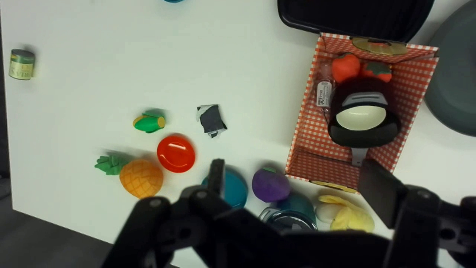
Which direction should the pineapple toy at 141,176 be nudged, left or right, to bring it sideways toward the yellow toy at 337,212 in the picture?
Right.

To drag the pineapple toy at 141,176 away from the orange plush toy at 346,63, should I pull it leftward in the picture?
Yes.

